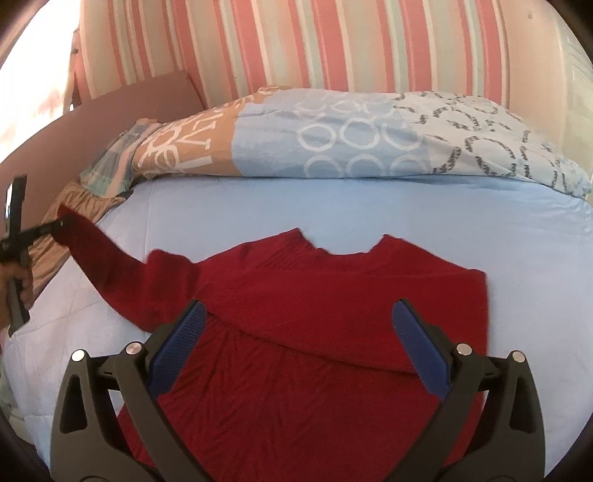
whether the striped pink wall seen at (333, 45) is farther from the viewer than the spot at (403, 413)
Yes.
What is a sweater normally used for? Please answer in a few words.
Keeping the upper body warm
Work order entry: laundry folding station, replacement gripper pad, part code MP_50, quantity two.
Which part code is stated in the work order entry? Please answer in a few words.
MP_50
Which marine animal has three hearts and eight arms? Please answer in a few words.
The octopus
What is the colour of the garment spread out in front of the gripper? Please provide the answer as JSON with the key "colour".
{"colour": "red"}
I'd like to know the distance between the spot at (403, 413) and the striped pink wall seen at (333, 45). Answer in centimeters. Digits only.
156.2
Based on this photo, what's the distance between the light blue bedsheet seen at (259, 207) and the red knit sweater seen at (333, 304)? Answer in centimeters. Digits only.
29.4
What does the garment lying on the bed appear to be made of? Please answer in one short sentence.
It appears to be made of knitted fabric.
